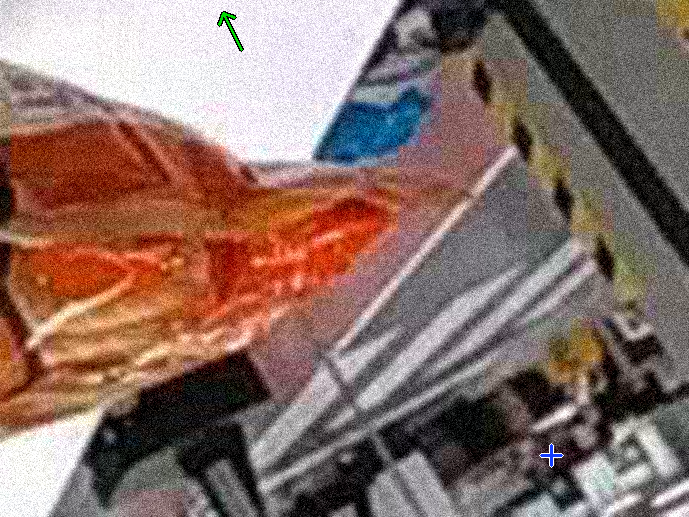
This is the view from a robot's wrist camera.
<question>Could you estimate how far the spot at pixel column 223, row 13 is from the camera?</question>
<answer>2.0 feet</answer>
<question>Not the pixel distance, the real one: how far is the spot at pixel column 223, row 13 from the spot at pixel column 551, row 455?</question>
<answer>38.0 feet</answer>
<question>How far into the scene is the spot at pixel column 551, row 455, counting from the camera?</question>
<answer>38.6 feet</answer>
